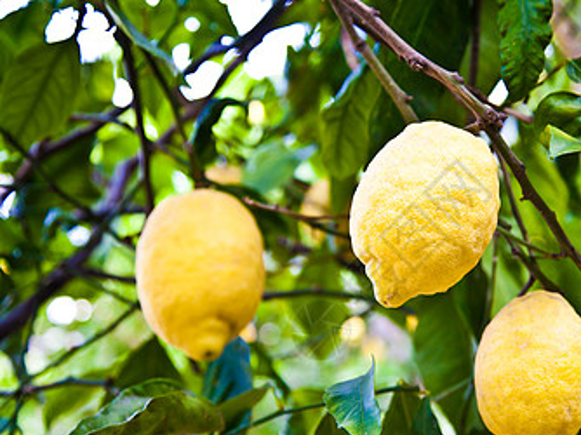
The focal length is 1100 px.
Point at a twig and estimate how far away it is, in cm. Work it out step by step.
Position in the image: (308, 408)
Edge pixels: (221, 434), (418, 387)
Size in the image = sqrt((418 - 221)^2 + (434 - 387)^2) = 203 px
Actual size ≈ 11.6 cm
Distance from the camera = focal length * actual size / size in the image = 1100 * 11.6 / 203 = 62.9 cm
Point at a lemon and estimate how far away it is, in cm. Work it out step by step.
Position in the image: (425, 211)
Edge pixels: (385, 305), (460, 129)
Size in the image = sqrt((460 - 385)^2 + (305 - 129)^2) = 191 px
Actual size ≈ 8.6 cm
Distance from the camera = focal length * actual size / size in the image = 1100 * 8.6 / 191 = 49.5 cm
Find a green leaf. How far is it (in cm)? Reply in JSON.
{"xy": [133, 423], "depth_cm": 56.2}
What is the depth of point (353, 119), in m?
0.702
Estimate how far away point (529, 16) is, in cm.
56.0
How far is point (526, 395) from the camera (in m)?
0.524
